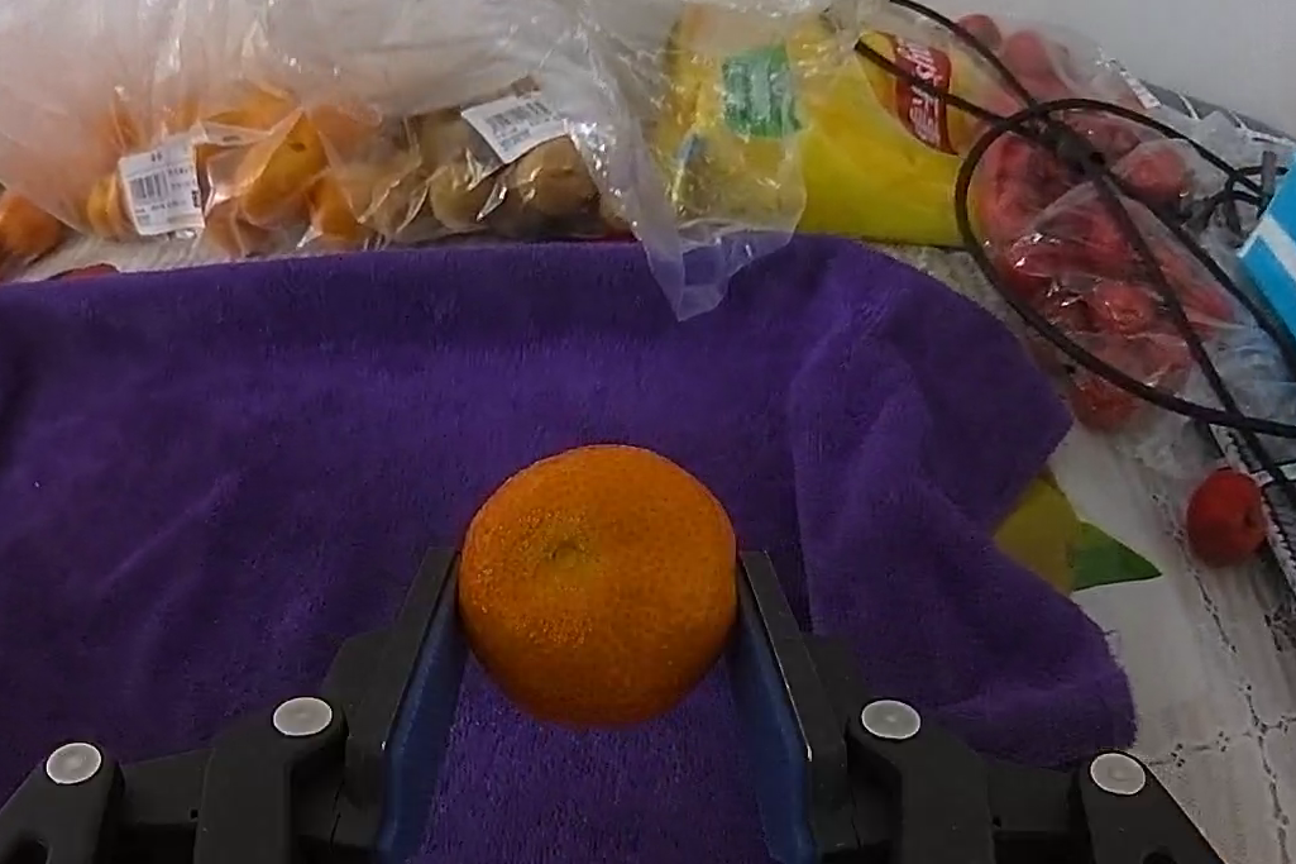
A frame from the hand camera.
which direction in depth does the orange at x=598, y=564 travel to get to the towel at x=199, y=480: farther from the camera or closer to it?
Farther.
Would the orange at x=598, y=564 be too wide to fit between fingers spread 9 cm apart?
No.
Keeping the towel at x=199, y=480 where it is, which way must the orange at x=598, y=564 be moved to reach it, right or left?
Left.
